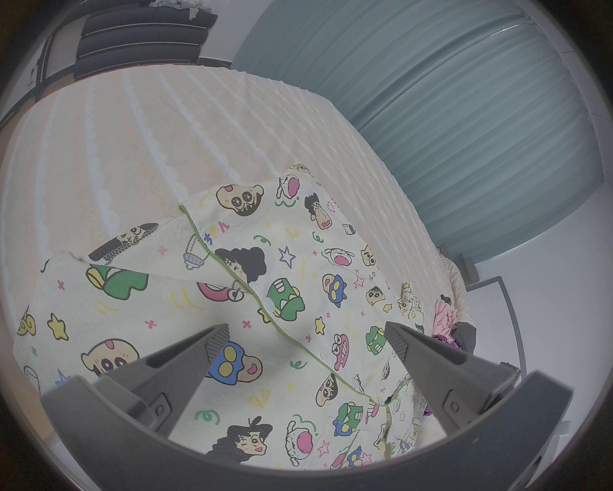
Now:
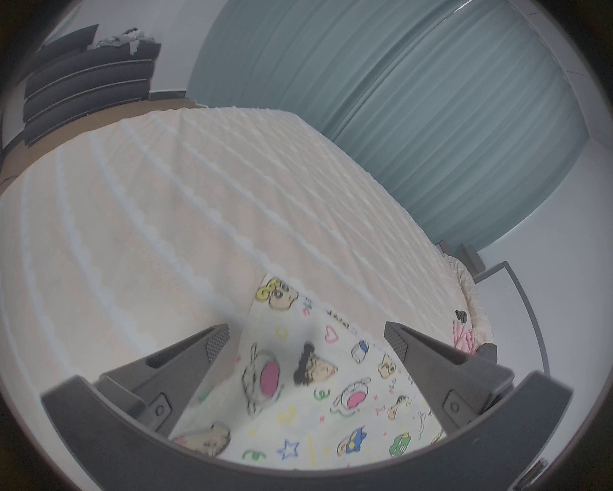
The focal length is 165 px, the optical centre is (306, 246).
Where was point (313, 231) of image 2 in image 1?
[328, 165]
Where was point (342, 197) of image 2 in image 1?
[354, 162]
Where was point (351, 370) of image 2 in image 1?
[339, 240]
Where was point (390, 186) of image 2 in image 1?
[402, 182]
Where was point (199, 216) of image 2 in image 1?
[261, 127]
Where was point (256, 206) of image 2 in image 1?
[294, 138]
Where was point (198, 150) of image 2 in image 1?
[260, 99]
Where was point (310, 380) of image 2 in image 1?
[312, 216]
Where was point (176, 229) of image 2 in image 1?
[248, 127]
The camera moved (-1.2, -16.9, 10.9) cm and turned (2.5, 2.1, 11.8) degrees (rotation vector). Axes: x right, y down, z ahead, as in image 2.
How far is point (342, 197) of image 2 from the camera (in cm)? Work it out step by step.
Same point in image 1: (354, 162)
Lens distortion: too large to triangulate
Estimated depth ≈ 46.3 cm
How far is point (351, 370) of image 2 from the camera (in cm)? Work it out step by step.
Same point in image 1: (339, 240)
Lens distortion: too large to triangulate
Estimated depth ≈ 17.7 cm
